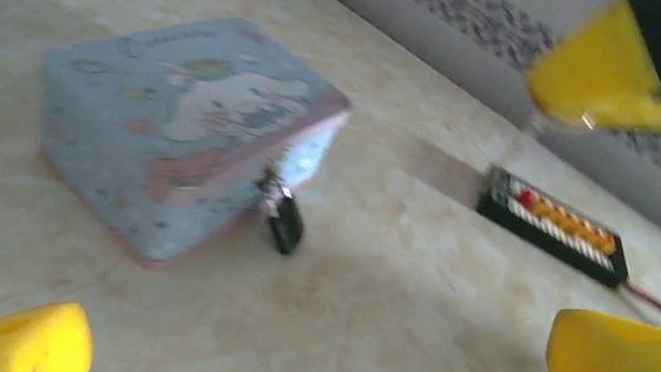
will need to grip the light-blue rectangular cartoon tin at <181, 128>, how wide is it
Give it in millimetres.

196 mm

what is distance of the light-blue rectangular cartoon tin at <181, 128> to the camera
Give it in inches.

10.9 in

